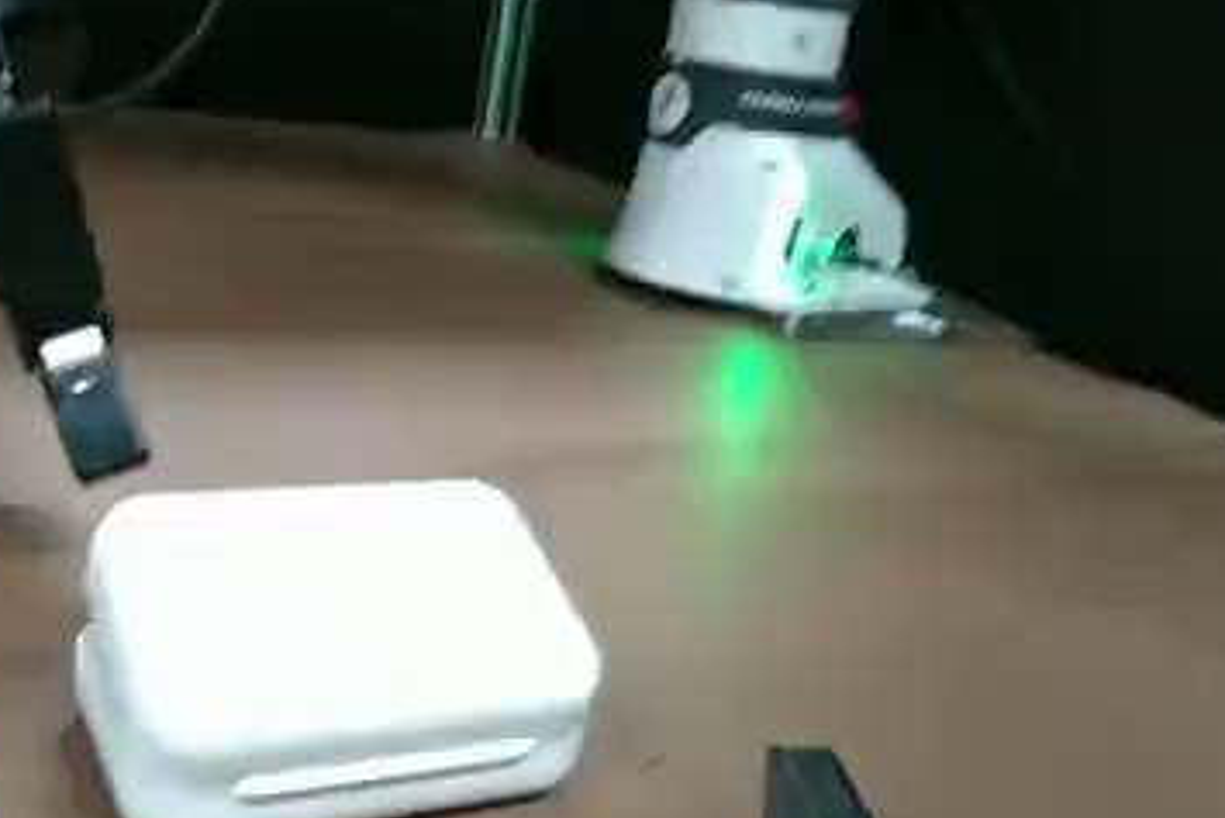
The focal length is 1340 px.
- Quick question, how long is the lid seen at (281, 622)?
- about 107 millimetres
- Work out how far the lid seen at (281, 622) is from the camera's viewpoint.
- about 287 millimetres
